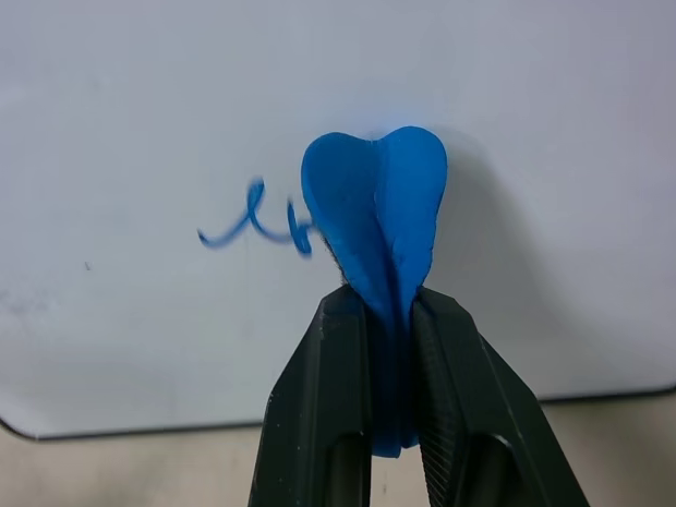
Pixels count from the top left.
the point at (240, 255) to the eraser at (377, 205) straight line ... 5.8 cm
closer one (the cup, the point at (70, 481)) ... cup not found
